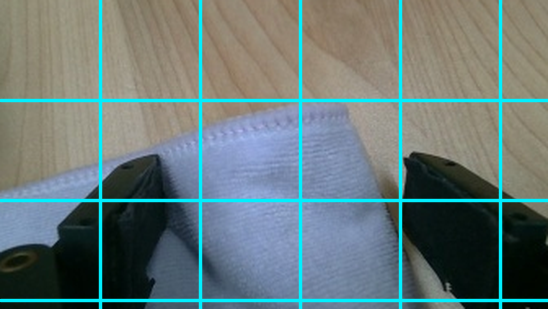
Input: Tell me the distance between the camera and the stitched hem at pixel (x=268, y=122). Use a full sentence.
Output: In this image, the depth of the stitched hem at pixel (x=268, y=122) is roughly 9.1cm.
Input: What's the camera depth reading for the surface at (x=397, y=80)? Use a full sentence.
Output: The range from the camera to the surface at (x=397, y=80) is 12.0cm.
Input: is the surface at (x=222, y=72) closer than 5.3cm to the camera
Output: no
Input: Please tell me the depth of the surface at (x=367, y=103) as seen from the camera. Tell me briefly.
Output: From the lens, the surface at (x=367, y=103) is about 11.8cm away.
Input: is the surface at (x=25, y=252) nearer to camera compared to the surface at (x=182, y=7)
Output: yes
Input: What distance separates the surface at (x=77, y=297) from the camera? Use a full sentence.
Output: The estimated depth of the surface at (x=77, y=297) from the camera is 6.1cm.
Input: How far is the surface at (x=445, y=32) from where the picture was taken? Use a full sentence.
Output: From where the picture was taken, the surface at (x=445, y=32) is about 12.6cm away.
